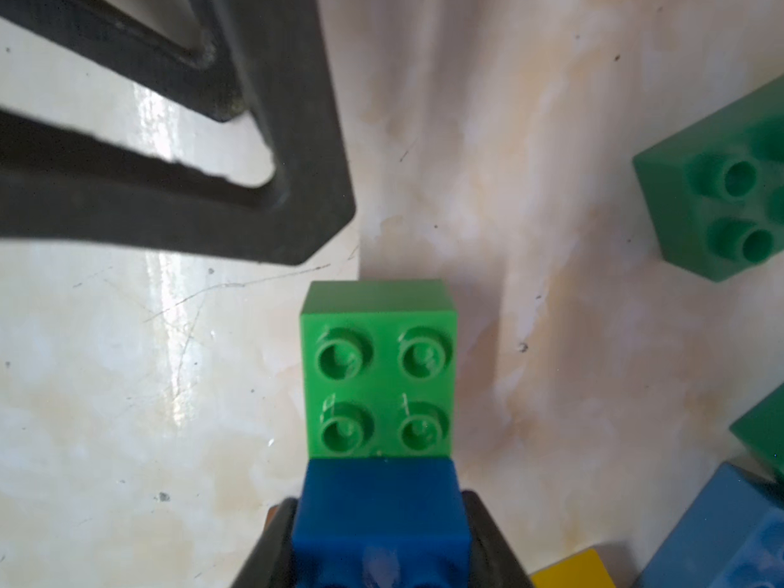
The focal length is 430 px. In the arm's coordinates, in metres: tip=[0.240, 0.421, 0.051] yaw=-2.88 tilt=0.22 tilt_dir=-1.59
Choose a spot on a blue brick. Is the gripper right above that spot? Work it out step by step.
Blue brick: pixel (381, 544)
Going straight down, the gripper lands at: (386, 525)
Gap right in the image ≈ -0.002 m
Gap up in the image ≈ 0.011 m, ignoring height (the point only appears below the landing spot because of the viewpoint)
Image right, in the arm's axes = (cos(yaw), sin(yaw)) = (cos(-2.88), sin(-2.88)) = (-0.966, -0.259)
Image up, in the arm's axes = (-sin(yaw), cos(yaw)) = (0.259, -0.966)
Move = gap right * image right + gap up * image up = -0.002 * (-0.966, -0.259) + 0.011 * (0.259, -0.966) = (0.005, -0.010) m
Target = tip + move = (0.240, 0.421) + (0.005, -0.010) = (0.245, 0.411) m
Length of the move = sqrt(0.005^2 + (-0.010)^2) = 0.011 m
Lined up (within 0.02 m)? 0.011 < 0.02, so yes
